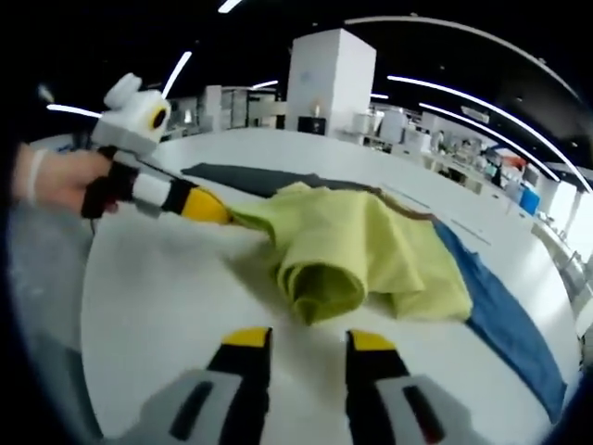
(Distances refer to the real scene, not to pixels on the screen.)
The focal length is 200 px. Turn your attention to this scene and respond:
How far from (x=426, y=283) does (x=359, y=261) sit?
0.104 meters

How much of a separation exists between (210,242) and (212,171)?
0.297m

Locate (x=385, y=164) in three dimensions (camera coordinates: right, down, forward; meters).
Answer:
(0.309, -0.289, 0.671)

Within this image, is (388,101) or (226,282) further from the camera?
(388,101)

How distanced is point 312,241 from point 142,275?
17.6cm

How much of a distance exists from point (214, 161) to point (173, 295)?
0.468 meters

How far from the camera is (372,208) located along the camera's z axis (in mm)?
148

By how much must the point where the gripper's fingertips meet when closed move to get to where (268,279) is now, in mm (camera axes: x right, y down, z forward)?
(-44, -20, 38)

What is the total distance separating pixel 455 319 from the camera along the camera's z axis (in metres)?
0.135

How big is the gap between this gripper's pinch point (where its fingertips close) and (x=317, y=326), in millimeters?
10

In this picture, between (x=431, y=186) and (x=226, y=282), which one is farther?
(x=431, y=186)

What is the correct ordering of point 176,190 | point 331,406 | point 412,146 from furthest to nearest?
point 412,146, point 176,190, point 331,406

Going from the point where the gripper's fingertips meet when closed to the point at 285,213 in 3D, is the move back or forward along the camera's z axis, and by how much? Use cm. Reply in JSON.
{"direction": "forward", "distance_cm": 2.7}

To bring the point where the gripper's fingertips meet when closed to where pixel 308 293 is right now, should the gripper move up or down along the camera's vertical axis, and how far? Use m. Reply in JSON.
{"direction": "up", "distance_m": 0.019}

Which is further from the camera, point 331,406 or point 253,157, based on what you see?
point 253,157

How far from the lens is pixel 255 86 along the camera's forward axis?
4560mm

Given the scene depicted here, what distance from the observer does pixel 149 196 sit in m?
0.112

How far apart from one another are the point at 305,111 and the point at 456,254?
3096 mm

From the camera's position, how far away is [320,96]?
229.8 cm

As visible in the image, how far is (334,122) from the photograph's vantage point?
2453 millimetres

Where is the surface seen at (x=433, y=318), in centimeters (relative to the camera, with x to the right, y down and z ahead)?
(11.4, 7.1, 13.7)

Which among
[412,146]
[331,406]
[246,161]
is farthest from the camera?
[412,146]

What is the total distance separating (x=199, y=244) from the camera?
0.634 ft

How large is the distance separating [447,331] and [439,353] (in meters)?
0.028

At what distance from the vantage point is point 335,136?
2616 mm

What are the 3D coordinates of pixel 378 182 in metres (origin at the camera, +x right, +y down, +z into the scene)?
(0.180, -0.142, 0.447)

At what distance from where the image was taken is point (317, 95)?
2.319m
